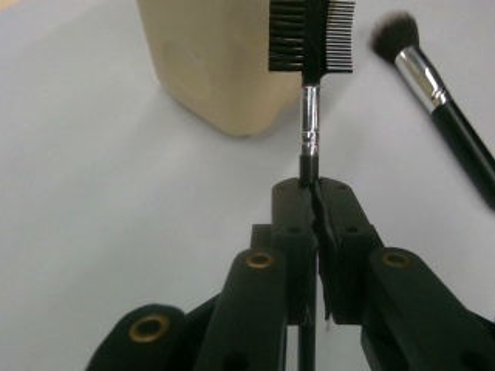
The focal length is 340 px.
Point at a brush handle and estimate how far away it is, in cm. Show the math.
Pixel: (488, 175)
Edges: (463, 166), (487, 150)
Apparent size = √((487 − 463)² + (166 − 150)²) = 29 px
Actual size ≈ 1.7 cm
Distance from the camera = focal length × actual size ÷ apparent size = 340 × 1.7 ÷ 29 = 19.9 cm
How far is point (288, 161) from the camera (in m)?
0.204
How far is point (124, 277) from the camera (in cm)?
16.1
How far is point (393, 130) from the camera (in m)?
0.228
